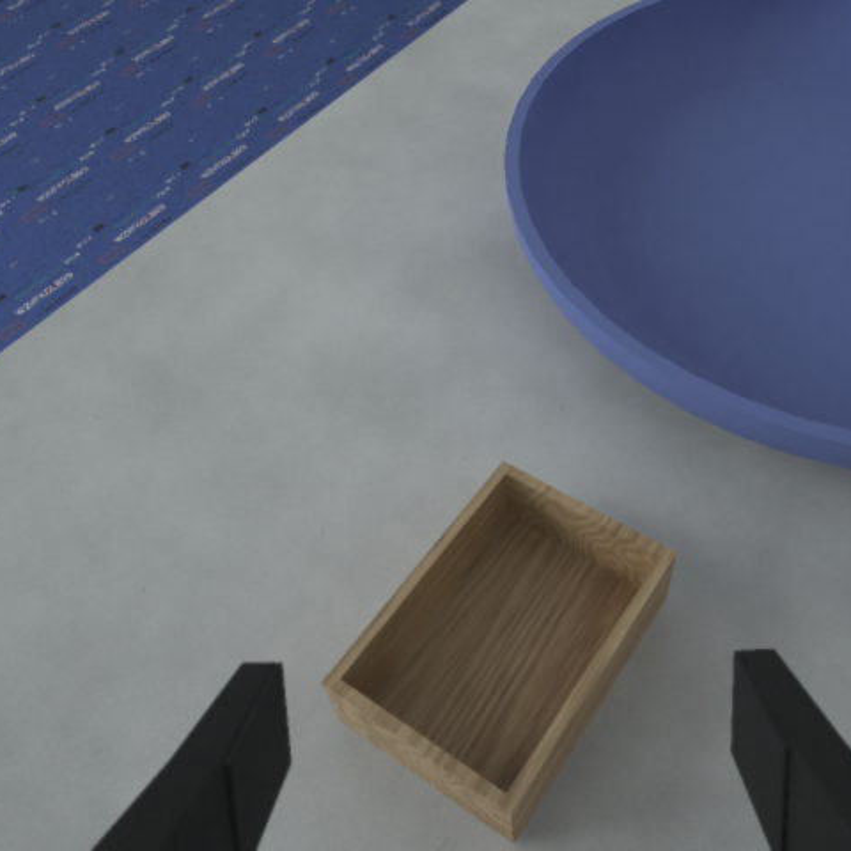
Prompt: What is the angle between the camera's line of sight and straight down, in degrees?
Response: 38 degrees.

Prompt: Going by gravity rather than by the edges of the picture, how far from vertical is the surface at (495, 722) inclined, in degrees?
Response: 90 degrees.

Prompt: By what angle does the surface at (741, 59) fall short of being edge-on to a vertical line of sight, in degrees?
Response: 64 degrees.

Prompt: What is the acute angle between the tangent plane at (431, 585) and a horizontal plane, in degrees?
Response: 90 degrees.

